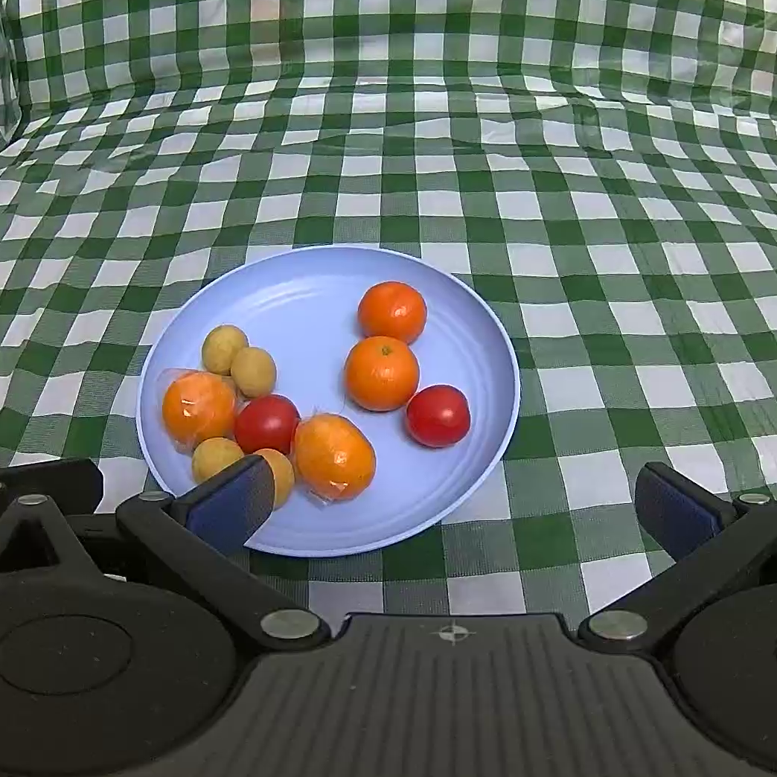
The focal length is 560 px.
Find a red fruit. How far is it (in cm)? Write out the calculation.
Pixel: (437, 412)
Edge pixels: (406, 416), (469, 416)
Size in the image = 469 − 406 = 63 px
True size ≈ 3.1 cm
Depth = focal length × true size / size in the image = 560 × 3.1 / 63 = 27.6 cm
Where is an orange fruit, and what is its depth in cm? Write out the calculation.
Pixel: (379, 368)
Edge pixels: (381, 336), (381, 411)
Size in the image = 411 − 336 = 75 px
True size ≈ 3.8 cm
Depth = focal length × true size / size in the image = 560 × 3.8 / 75 = 28.4 cm
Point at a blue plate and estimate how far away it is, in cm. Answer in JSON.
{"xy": [296, 301], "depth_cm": 33.2}
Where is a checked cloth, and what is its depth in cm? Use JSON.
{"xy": [639, 86], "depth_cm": 59.8}
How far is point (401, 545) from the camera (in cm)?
23.9
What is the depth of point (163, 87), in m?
0.54
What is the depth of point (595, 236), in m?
0.41
